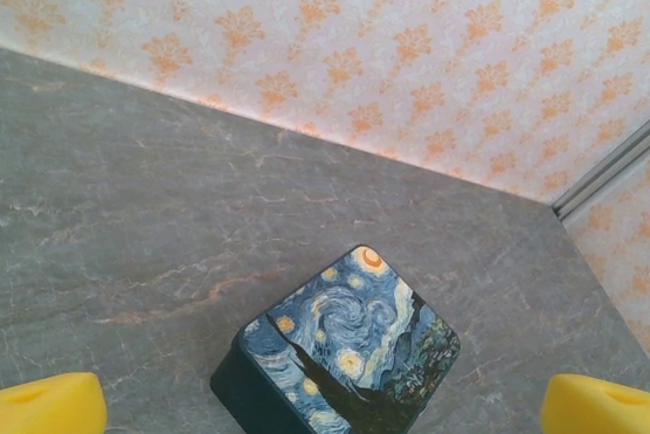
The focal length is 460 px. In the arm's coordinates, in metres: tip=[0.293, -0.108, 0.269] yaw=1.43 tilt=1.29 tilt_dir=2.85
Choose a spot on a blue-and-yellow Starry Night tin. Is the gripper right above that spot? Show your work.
Blue-and-yellow Starry Night tin: pixel (341, 364)
Where the gripper would land: below the image
Error right in the image ≈ 0.109 m
Error up in the image ≈ 0.124 m
Image right, in the arm's axes = (cos(yaw), sin(yaw)) = (cos(1.43), sin(1.43)) = (0.140, 0.990)
Image up, in the arm's axes = (-sin(yaw), cos(yaw)) = (-0.990, 0.140)
Move = error right * image right + error up * image up = 0.109 * (0.140, 0.990) + 0.124 * (-0.990, 0.140) = (-0.107, 0.125) m
Target = tip + move = (0.293, -0.108) + (-0.107, 0.125) = (0.186, 0.017) m
Length of the move = sqrt((-0.107)^2 + 0.125^2) = 0.165 m
Lined up (within 0.02 m)? 0.165 >= 0.02, so no
